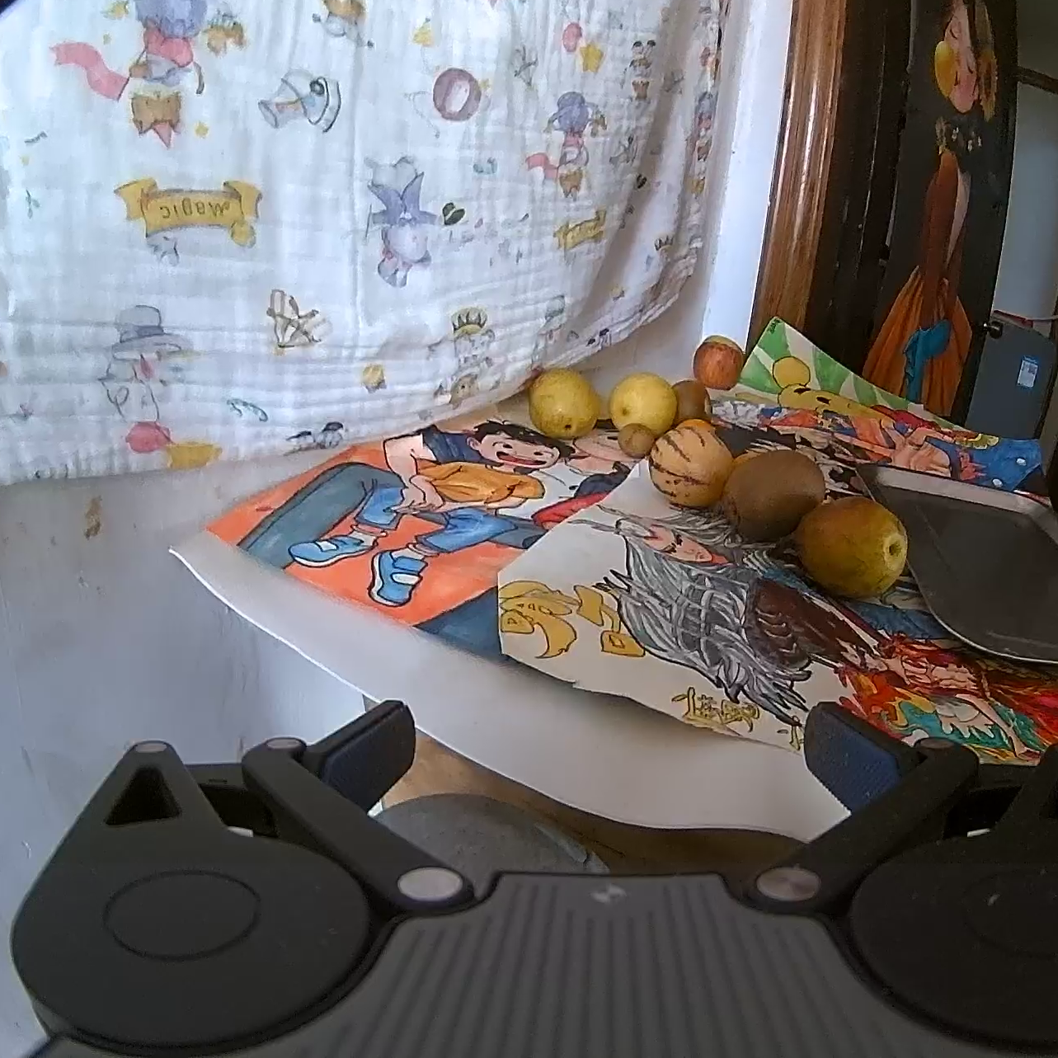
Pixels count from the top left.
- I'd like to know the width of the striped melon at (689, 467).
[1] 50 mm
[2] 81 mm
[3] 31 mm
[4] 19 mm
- 1
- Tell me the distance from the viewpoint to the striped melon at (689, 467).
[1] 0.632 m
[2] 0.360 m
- 2
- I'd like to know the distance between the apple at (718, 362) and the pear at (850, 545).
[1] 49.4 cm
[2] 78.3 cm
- 1
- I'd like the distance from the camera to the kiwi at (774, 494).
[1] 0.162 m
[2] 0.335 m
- 2
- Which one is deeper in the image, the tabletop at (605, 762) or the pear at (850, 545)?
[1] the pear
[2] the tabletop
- 1
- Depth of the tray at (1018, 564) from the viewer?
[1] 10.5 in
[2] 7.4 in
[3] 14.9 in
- 3
